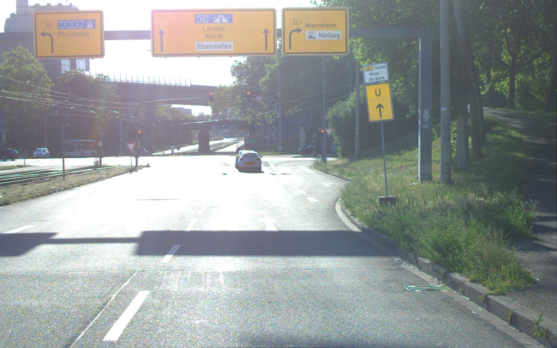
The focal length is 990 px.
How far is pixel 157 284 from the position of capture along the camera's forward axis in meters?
11.9

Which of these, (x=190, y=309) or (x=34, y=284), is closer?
(x=190, y=309)

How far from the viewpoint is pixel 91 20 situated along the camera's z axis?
35642 mm

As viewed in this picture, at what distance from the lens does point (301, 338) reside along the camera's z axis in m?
8.29

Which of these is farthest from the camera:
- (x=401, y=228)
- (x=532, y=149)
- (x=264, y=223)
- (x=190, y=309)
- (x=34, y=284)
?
(x=532, y=149)

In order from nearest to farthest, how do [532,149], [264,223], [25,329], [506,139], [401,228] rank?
[25,329]
[401,228]
[264,223]
[532,149]
[506,139]

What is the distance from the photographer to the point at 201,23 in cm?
3570

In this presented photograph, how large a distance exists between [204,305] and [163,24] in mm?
26618

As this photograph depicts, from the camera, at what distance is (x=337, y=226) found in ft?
70.4

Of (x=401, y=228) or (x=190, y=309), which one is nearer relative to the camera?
(x=190, y=309)

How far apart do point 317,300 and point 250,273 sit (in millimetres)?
2550

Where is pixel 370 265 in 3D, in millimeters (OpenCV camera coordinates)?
(1313, 1329, 13947)

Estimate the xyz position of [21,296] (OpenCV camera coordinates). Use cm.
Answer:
(-276, 135, 1073)

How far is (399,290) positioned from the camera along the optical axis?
11309mm

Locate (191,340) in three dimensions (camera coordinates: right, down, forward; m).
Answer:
(-0.71, 1.41, 8.29)

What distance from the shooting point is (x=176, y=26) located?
117 ft

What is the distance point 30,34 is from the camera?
117 ft

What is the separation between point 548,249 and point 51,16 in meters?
25.7

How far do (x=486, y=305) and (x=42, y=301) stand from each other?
4.55m

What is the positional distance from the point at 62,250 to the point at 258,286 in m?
5.48

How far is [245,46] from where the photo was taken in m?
35.8

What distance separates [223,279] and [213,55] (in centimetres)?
2417

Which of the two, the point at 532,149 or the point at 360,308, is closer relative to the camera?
the point at 360,308
